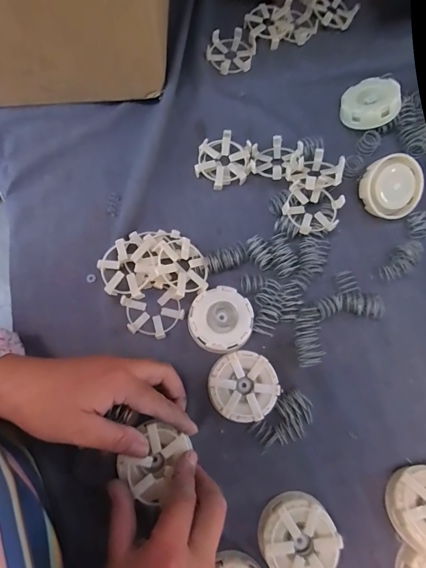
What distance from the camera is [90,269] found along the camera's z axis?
1.194 feet

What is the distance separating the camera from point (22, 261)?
36.9cm

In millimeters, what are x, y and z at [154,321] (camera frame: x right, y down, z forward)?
(-62, 39, 352)

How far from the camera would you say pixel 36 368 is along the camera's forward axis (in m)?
0.271

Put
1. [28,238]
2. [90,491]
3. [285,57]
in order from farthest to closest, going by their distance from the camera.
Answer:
[285,57] > [28,238] > [90,491]

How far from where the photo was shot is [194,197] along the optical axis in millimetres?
393

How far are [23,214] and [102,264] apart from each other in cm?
12.4

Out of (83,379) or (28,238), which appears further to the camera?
(28,238)

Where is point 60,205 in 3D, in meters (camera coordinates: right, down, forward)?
(-0.174, -0.090, 0.385)

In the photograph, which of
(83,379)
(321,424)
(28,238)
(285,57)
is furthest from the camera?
(285,57)

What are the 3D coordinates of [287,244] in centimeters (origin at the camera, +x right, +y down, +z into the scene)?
(8.0, -4.3, 36.2)

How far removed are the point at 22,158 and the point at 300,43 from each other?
0.386 meters

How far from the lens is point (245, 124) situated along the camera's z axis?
427mm

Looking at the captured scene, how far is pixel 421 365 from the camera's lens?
0.351 meters

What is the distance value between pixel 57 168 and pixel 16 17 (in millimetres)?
139

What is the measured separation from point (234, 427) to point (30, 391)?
0.603 ft

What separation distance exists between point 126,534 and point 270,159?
1.291 feet

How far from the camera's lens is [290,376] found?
34.3 centimetres

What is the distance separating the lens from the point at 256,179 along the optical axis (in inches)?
15.83

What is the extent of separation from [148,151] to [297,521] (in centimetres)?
40.0

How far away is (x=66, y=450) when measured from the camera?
0.998ft

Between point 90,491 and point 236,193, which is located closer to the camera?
point 90,491

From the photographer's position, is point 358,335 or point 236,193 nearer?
point 358,335
